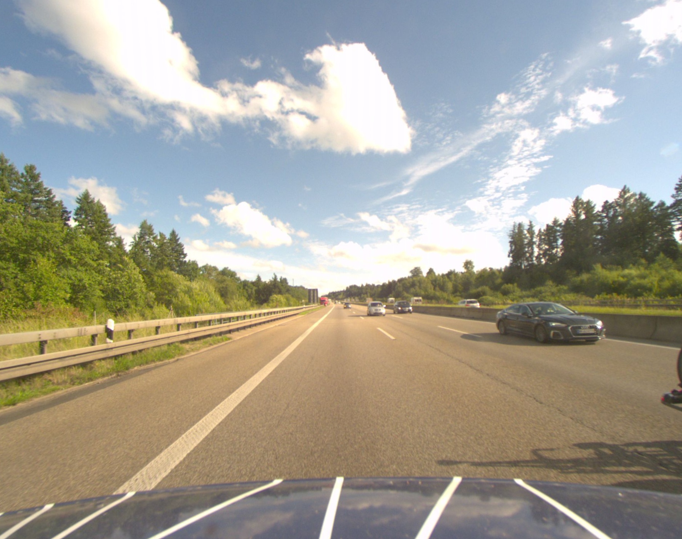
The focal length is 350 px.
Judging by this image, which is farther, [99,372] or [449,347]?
[449,347]

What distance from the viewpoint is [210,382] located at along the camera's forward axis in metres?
7.47

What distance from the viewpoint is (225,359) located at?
34.5 feet

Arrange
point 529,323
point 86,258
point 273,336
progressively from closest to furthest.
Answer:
point 529,323, point 273,336, point 86,258

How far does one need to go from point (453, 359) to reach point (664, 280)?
8486 centimetres

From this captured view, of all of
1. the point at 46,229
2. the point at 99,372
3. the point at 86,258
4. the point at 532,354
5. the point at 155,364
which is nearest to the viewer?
the point at 99,372

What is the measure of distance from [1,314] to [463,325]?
2320cm

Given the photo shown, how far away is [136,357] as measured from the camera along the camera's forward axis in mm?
9265

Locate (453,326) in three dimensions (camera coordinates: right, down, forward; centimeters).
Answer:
(671, 341, 2042)

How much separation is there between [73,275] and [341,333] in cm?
3786

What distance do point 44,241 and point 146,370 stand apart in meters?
42.8

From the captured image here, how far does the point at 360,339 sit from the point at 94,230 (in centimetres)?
7724

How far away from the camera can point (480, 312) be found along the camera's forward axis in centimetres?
2612

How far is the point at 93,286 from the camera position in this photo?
135 feet

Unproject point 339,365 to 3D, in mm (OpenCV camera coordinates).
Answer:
(-16, 2589, 9059)

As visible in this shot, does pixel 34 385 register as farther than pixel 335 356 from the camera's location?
No

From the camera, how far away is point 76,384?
269 inches

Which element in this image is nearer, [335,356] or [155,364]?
[155,364]

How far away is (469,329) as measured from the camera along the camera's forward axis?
18.0m

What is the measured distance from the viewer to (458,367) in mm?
8364

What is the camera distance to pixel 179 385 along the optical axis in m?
7.28

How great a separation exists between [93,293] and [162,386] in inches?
1723

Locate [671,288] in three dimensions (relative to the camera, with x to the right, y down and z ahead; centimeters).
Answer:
(5850, 362, 6129)
